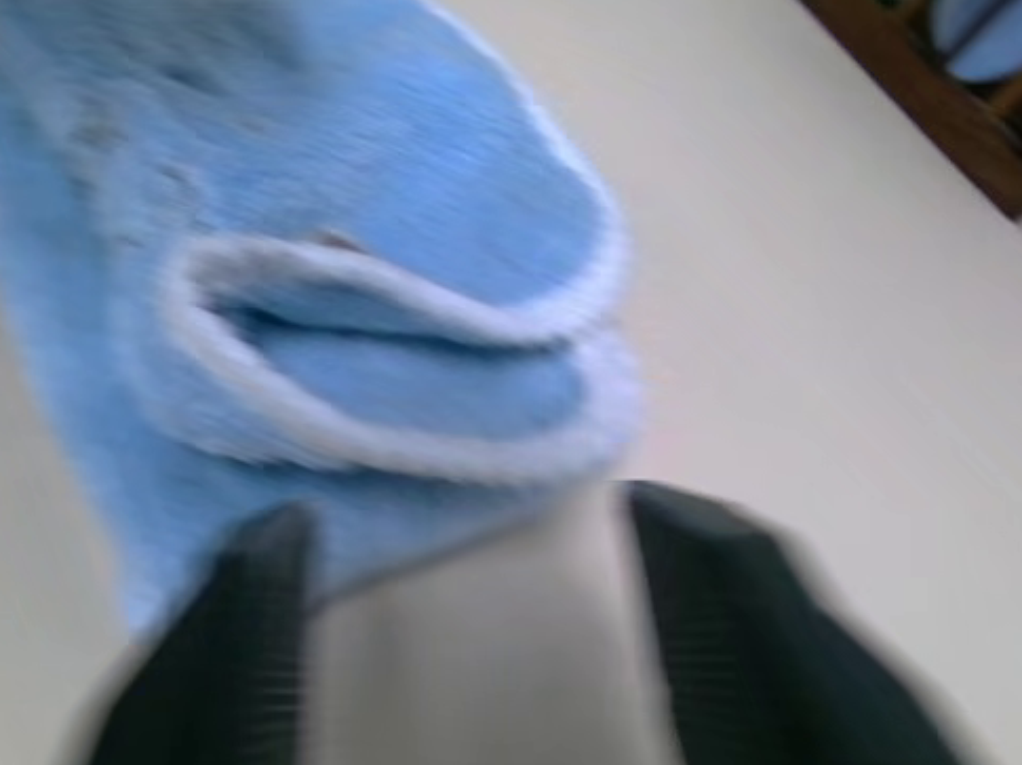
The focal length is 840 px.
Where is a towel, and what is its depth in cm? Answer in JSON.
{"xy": [306, 264], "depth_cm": 13.0}
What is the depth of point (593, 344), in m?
0.162
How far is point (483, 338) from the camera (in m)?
0.144
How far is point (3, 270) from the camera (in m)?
0.149
